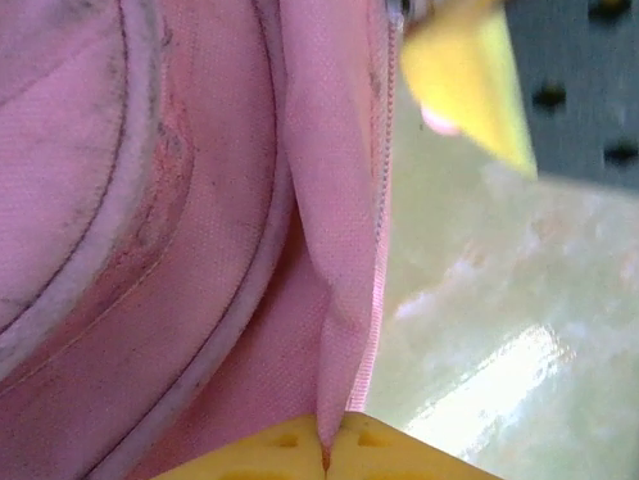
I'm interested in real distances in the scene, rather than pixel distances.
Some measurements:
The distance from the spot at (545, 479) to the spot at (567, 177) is 14 centimeters.
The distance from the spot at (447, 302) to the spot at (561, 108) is 10 centimeters.
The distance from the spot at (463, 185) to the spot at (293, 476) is 14 centimeters.
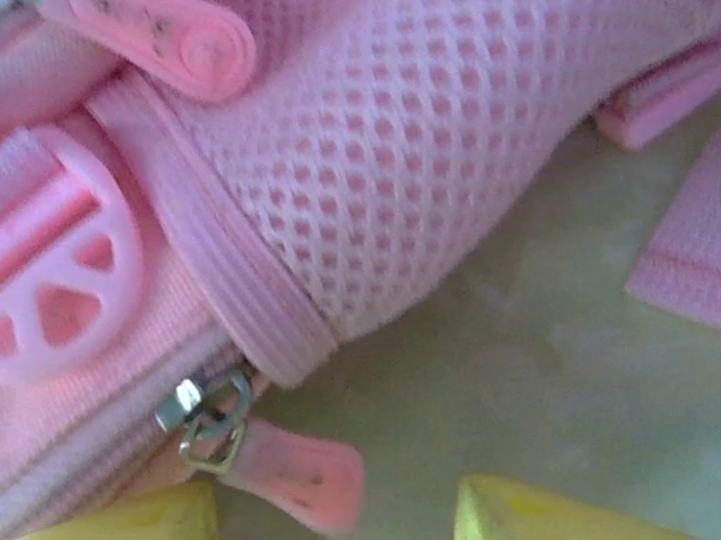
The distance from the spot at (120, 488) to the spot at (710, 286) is 11 centimeters.
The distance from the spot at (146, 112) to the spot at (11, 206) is 2 centimeters.
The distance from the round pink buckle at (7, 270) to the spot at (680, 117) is 14 centimeters.
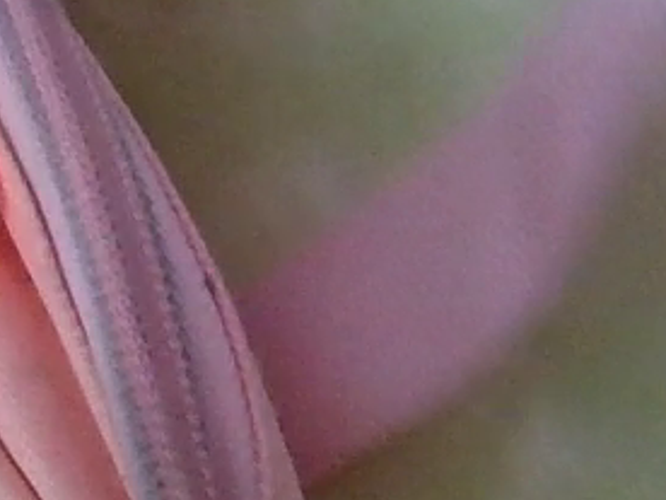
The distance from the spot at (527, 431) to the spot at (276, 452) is 3 centimeters.
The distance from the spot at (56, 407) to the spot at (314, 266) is 3 centimeters.
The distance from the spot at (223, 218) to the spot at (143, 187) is 3 centimeters.
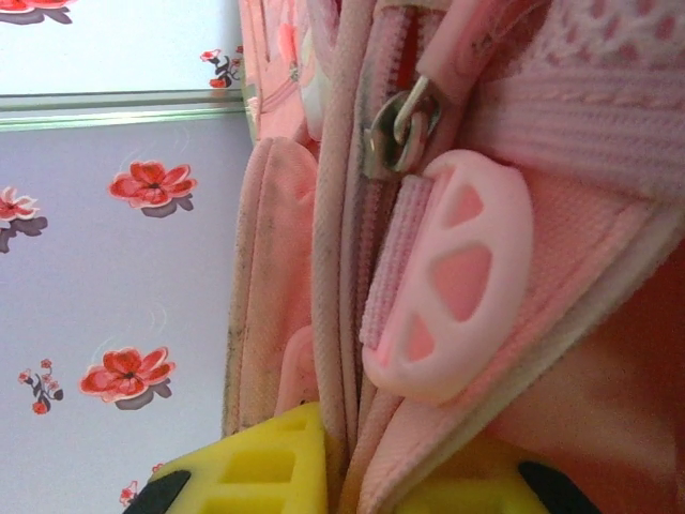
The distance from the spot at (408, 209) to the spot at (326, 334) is 3 centimeters.
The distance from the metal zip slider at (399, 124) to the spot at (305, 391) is 6 centimeters.
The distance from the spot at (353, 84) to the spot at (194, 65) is 59 centimeters.
